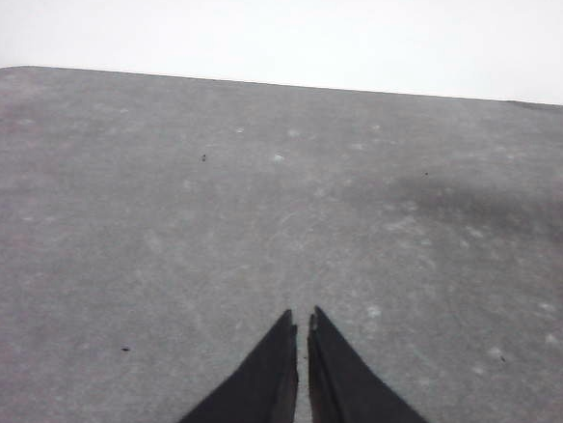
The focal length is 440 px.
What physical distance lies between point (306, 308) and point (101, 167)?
0.853ft

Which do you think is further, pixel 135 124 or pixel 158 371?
pixel 135 124

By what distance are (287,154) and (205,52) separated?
0.935ft

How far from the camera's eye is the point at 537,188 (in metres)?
0.453

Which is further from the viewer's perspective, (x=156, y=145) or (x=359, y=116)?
(x=359, y=116)

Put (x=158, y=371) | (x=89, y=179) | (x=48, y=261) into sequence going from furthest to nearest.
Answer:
(x=89, y=179) > (x=48, y=261) > (x=158, y=371)

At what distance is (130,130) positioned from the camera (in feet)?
1.670

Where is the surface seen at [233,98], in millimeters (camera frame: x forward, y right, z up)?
(633, -68, 162)

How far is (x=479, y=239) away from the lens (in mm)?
366

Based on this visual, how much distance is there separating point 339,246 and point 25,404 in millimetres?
222

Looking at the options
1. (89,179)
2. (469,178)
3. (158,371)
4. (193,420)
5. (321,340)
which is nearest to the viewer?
(193,420)

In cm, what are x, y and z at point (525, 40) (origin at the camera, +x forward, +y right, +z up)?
(65.4, 37.0, 26.0)

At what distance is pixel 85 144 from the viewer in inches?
18.55

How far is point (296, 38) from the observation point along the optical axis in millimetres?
660

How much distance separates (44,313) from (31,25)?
552 millimetres

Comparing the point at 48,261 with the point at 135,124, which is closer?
the point at 48,261

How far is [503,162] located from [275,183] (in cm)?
27.8

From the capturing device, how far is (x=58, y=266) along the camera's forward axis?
308mm

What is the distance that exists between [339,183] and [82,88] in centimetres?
40.4

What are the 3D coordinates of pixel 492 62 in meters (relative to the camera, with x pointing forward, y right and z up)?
(0.674, 0.328, 0.232)

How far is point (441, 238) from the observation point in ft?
1.194

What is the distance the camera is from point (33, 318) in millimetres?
268

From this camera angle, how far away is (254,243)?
1.124 ft
